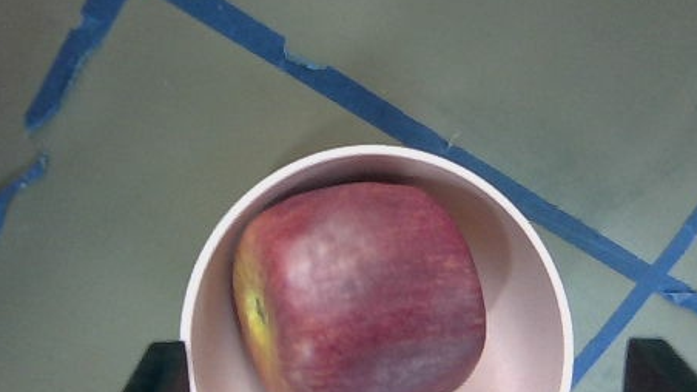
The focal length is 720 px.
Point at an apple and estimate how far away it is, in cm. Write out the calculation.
Pixel: (358, 297)
Edge pixels: (243, 333), (475, 271)
Apparent size = sqrt((475 - 243)^2 + (333 - 271)^2) = 240 px
Real size ≈ 7.3 cm
Depth = focal length * real size / apparent size = 720 * 7.3 / 240 = 21.9 cm
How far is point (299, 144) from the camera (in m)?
0.253
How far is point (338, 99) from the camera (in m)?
0.250
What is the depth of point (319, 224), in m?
0.212
